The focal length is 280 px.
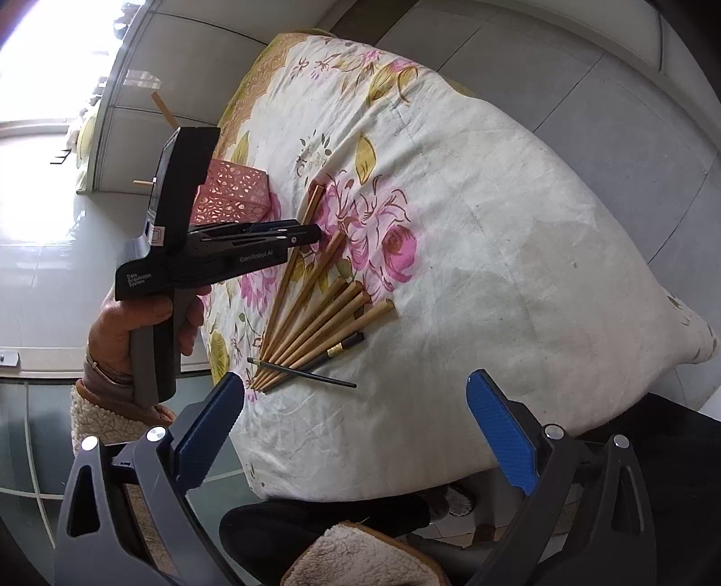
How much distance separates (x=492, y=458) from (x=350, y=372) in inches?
5.29

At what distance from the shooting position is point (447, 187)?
6.54 inches

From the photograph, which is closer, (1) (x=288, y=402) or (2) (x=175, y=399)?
(1) (x=288, y=402)

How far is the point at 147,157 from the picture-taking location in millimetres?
815

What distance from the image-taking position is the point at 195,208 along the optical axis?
11.05 inches

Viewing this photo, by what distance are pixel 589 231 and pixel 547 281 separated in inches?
1.48

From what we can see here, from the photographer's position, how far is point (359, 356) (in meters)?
0.222

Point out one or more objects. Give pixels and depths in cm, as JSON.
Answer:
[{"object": "thin black chopstick", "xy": [302, 373], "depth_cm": 26.7}, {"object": "floral cloth", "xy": [518, 253], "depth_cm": 13.4}]

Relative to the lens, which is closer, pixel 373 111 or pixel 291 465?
pixel 373 111

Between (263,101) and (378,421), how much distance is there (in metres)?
0.511

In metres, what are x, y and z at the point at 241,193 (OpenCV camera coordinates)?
(-0.141, -0.128, 0.305)

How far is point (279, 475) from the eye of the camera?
0.319 meters

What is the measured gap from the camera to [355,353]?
22.5 centimetres

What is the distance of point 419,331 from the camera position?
183mm

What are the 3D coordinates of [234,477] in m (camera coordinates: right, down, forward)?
(-0.274, 0.403, 0.487)

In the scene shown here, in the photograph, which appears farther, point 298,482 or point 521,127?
point 298,482

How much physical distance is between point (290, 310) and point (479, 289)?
0.634 ft

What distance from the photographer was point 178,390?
0.535 m
